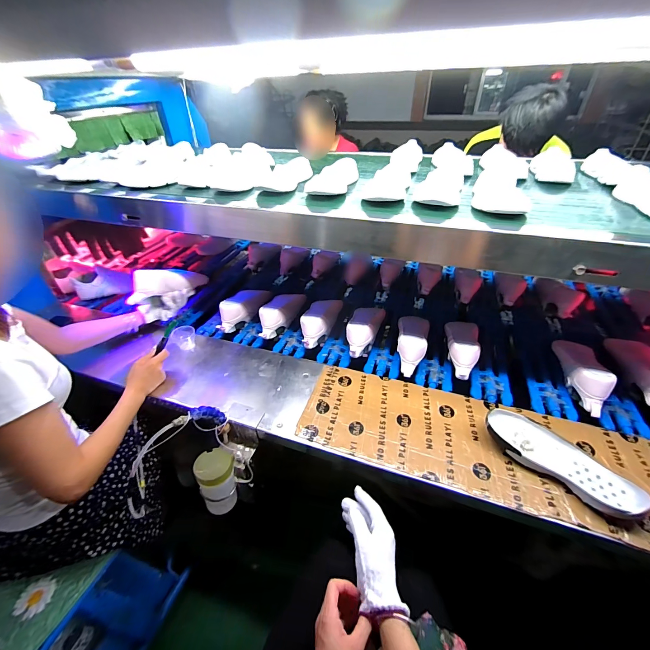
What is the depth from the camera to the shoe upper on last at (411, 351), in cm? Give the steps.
Opposite edges: (411, 316), (410, 378)
Physical size parallel to the image plane ≈ 17.9 cm
Size in the image = √((411 − 410)² + (378 − 316)²) = 62 px
Focal length ≈ 310 px
Distance = focal length × physical size / size in the image = 310 × 17.9 / 62 = 89.5 cm
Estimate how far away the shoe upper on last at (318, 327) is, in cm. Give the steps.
Opposite edges: (333, 300), (307, 349)
Physical size parallel to the image plane ≈ 17.6 cm
Size in the image = √((333 − 307)² + (349 − 300)²) = 55 px
Distance = focal length × physical size / size in the image = 310 × 17.6 / 55 = 99.2 cm
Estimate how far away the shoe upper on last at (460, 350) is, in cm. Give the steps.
Opposite edges: (460, 321), (465, 380)
Physical size parallel to the image plane ≈ 16.9 cm
Size in the image = √((465 − 460)² + (380 − 321)²) = 59 px
Distance = focal length × physical size / size in the image = 310 × 16.9 / 59 = 88.8 cm
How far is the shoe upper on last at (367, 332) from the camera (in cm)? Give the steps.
Opposite edges: (374, 307), (351, 357)
Physical size parallel to the image plane ≈ 16.9 cm
Size in the image = √((374 − 351)² + (357 − 307)²) = 55 px
Distance = focal length × physical size / size in the image = 310 × 16.9 / 55 = 95.3 cm
